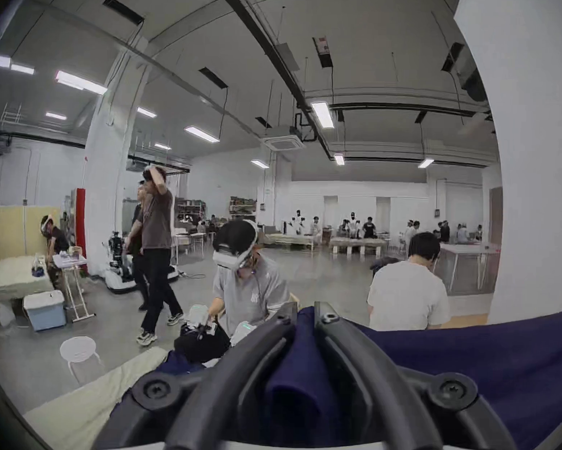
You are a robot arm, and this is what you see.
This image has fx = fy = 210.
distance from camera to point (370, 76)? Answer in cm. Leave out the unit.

434.5

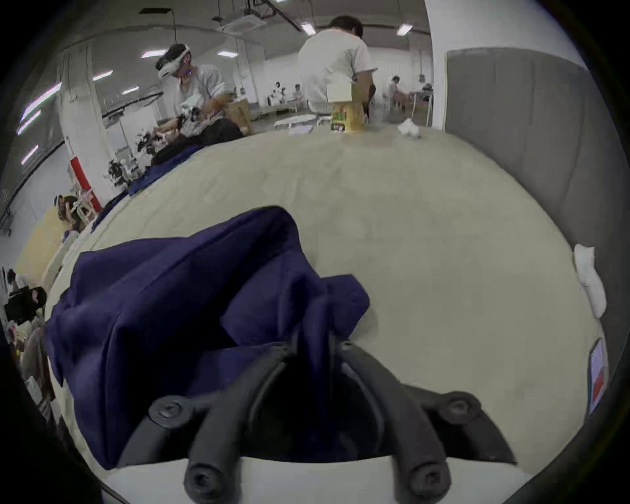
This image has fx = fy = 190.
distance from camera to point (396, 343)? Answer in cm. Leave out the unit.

10.8

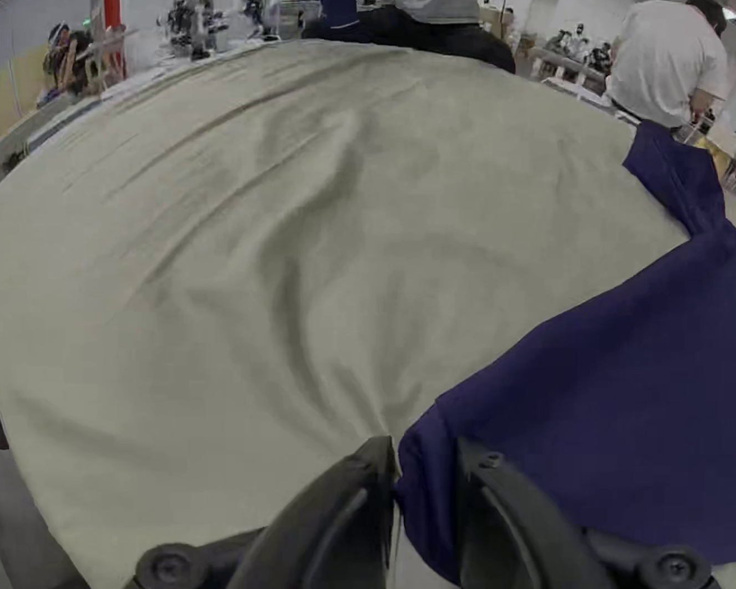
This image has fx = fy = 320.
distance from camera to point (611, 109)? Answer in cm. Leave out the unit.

89.1

